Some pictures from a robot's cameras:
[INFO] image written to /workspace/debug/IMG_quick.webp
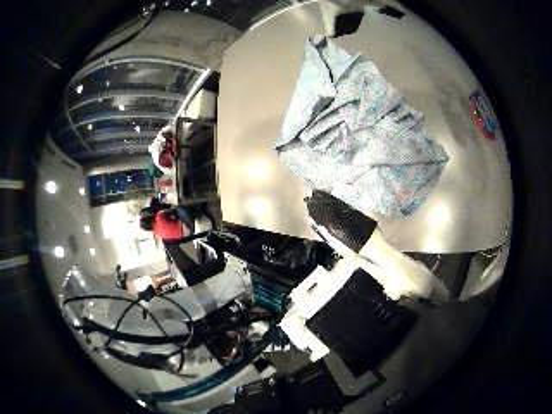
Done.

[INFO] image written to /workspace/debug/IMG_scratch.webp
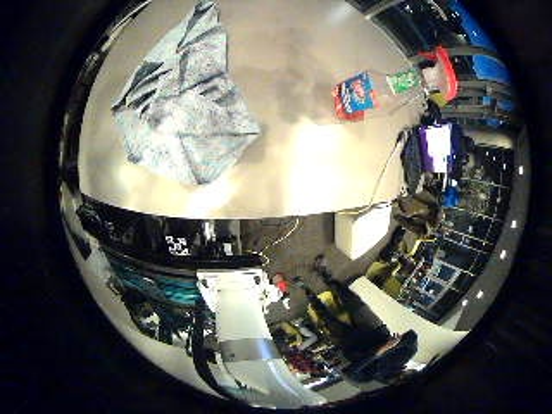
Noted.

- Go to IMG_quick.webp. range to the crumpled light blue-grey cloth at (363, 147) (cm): 19.1
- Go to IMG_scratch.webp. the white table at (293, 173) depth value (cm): 28.4
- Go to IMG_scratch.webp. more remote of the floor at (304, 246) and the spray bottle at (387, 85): floor
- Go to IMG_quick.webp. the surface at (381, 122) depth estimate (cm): 14.8
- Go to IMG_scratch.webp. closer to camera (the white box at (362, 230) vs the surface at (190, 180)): surface at (190, 180)
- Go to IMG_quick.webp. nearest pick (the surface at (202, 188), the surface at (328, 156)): surface at (328, 156)
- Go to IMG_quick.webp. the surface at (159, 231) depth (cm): 141.0
